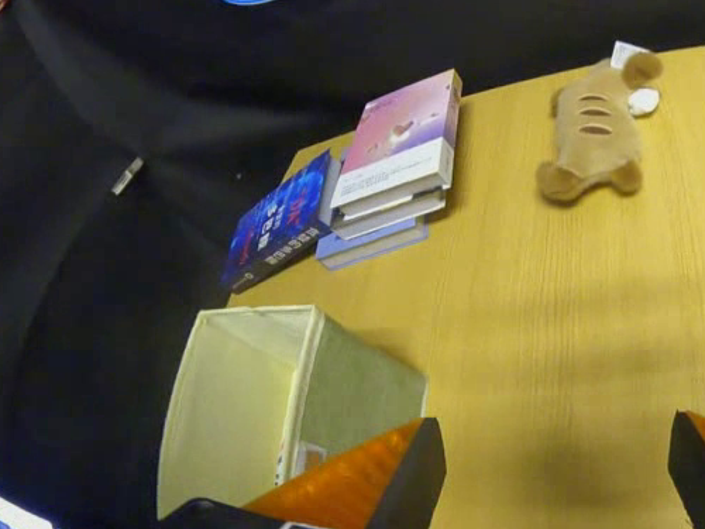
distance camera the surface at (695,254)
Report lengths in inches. About 13.1 inches
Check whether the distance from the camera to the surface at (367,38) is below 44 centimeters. Nope
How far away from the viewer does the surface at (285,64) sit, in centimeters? About 84.3 centimeters
